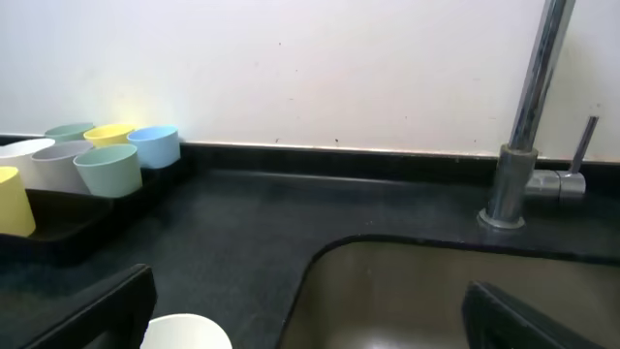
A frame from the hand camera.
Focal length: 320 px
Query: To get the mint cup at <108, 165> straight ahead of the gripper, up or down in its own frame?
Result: down
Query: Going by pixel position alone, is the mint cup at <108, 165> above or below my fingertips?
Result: above
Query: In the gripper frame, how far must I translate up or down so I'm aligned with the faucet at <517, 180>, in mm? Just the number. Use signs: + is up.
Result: -100
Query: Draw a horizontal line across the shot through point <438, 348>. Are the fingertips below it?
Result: no
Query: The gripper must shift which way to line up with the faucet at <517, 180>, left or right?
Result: right
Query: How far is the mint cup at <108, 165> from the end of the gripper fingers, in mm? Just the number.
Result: 411
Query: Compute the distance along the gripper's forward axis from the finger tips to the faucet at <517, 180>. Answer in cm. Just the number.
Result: 25.5
